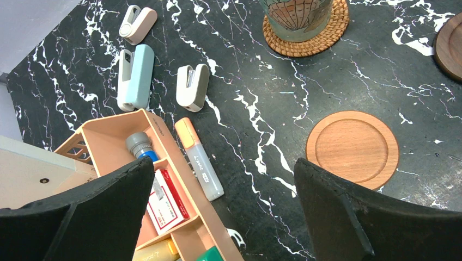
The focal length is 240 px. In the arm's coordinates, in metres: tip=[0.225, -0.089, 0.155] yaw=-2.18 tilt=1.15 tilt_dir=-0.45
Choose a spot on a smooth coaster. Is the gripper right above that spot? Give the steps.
Smooth coaster: at (352, 148)
Going straight down, the gripper lands at: (264, 175)
Gap right in the image ≈ 0.097 m
Gap up in the image ≈ 0.025 m
Image right, in the arm's axes = (cos(yaw), sin(yaw)) = (cos(-2.18), sin(-2.18)) = (-0.572, -0.820)
Image up, in the arm's axes = (-sin(yaw), cos(yaw)) = (0.820, -0.572)
Move = gap right × image right + gap up × image up = 0.097 × (-0.572, -0.820) + 0.025 × (0.820, -0.572) = (-0.035, -0.094) m
Goal = tip + move = (0.225, -0.089) + (-0.035, -0.094) = (0.190, -0.183) m
Distance to move = √((-0.035)² + (-0.094)²) = 0.100 m
Lined up (within 0.02 m)? 0.100 ≥ 0.02, so no
